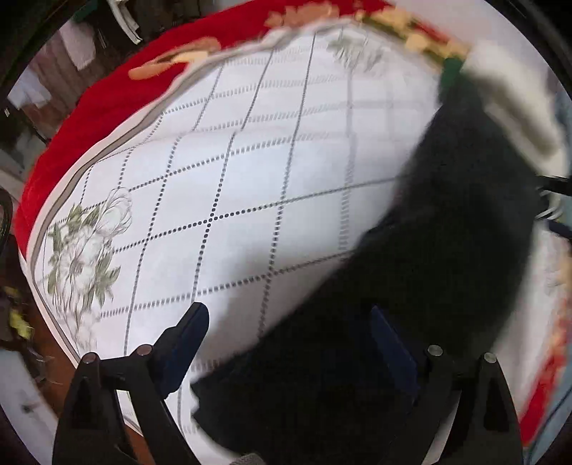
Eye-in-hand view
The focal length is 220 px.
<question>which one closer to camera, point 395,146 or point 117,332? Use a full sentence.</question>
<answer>Comparing point 395,146 with point 117,332, the nearer to the camera is point 117,332.</answer>
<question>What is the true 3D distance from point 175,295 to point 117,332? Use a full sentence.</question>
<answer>The direct distance between point 175,295 and point 117,332 works out to 83mm.</answer>
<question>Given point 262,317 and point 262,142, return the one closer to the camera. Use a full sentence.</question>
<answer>Measured from the camera, the closer of point 262,317 and point 262,142 is point 262,317.</answer>
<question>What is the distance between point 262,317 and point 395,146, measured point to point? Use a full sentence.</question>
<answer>The direct distance between point 262,317 and point 395,146 works out to 222mm.</answer>
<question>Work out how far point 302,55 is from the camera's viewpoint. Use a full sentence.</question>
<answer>From where the picture was taken, point 302,55 is about 255mm away.</answer>
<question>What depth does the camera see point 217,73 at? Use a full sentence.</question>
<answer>Point 217,73 sits 237mm from the camera.</answer>
